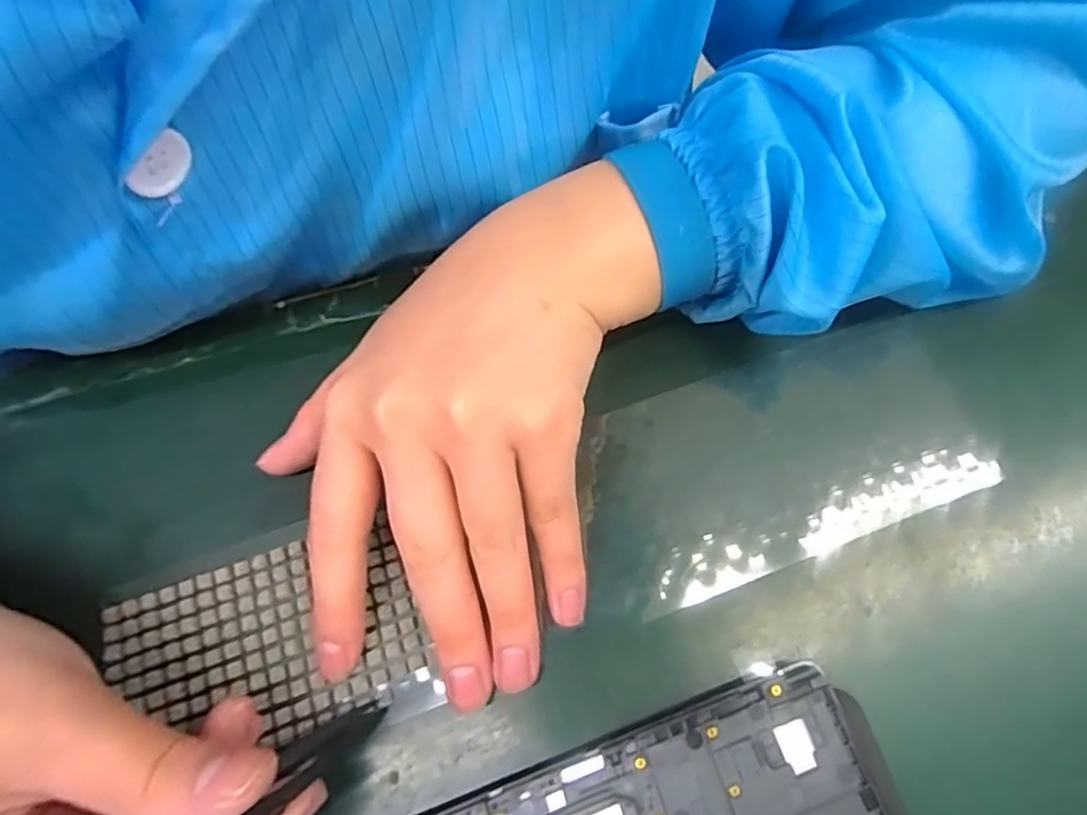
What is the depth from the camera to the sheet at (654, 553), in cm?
21.1
